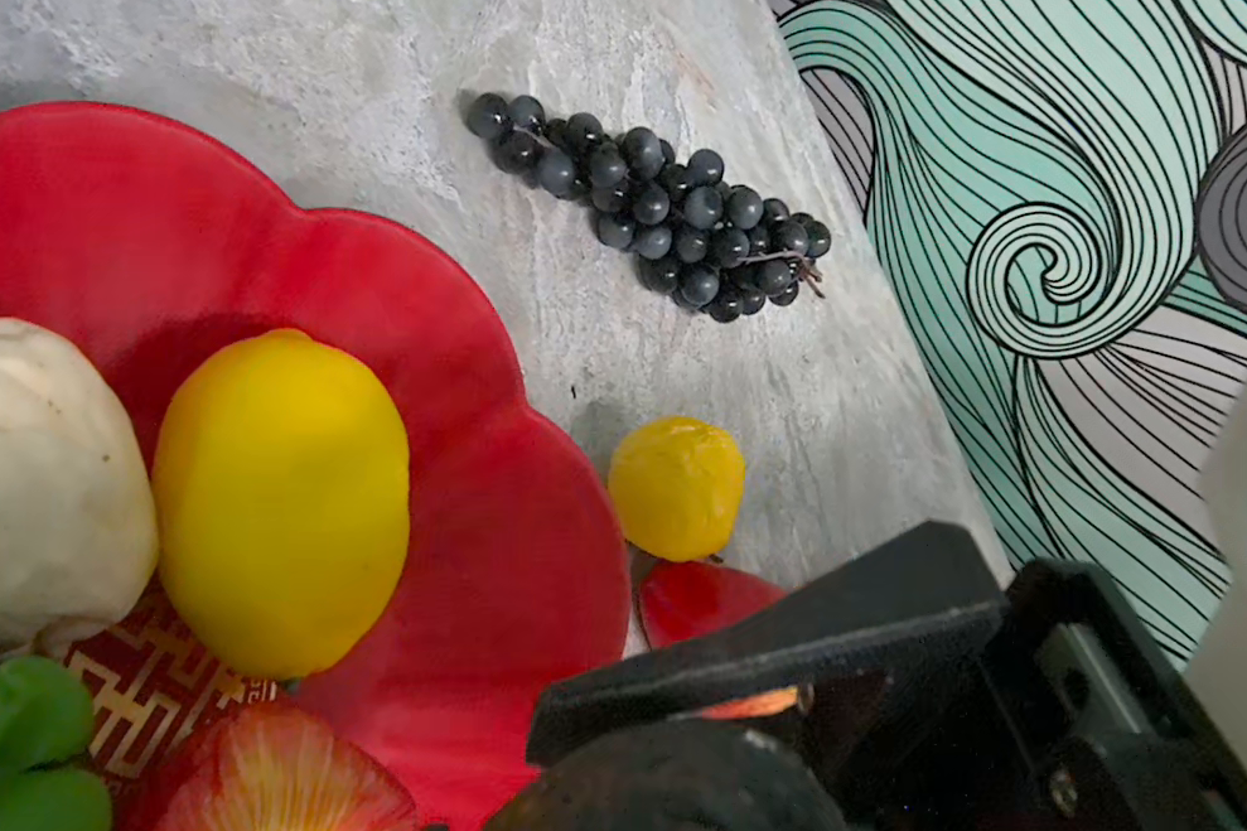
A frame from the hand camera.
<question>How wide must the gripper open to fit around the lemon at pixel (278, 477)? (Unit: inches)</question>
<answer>The lemon at pixel (278, 477): about 2.3 in.</answer>
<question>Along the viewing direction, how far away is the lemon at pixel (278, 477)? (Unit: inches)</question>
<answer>About 7.9 in.</answer>
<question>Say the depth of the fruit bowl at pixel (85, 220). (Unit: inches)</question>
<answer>The camera is 8.4 in from the fruit bowl at pixel (85, 220).</answer>
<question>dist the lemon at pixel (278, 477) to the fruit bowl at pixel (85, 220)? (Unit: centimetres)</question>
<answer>Best guess: 8.0 cm.</answer>
